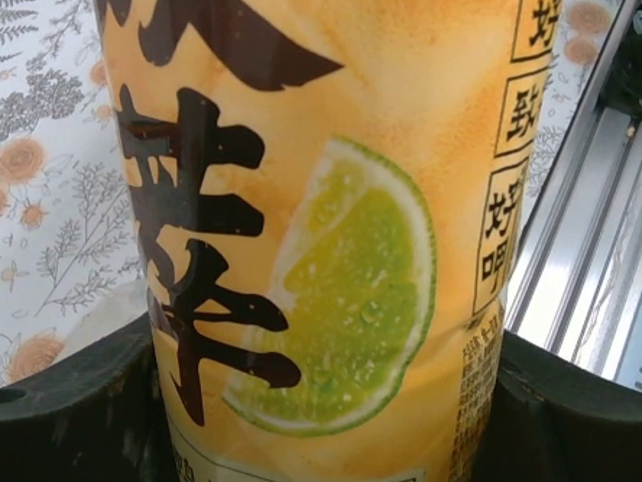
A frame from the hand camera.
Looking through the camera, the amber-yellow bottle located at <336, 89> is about 53 mm away.
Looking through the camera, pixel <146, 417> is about 89 mm away.
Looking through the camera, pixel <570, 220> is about 430 mm away.
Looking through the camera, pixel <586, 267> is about 416 mm away.
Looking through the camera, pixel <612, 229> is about 427 mm away.
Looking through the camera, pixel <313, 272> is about 62 mm away.
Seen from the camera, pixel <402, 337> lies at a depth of 67 mm.
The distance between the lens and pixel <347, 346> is 67 mm.
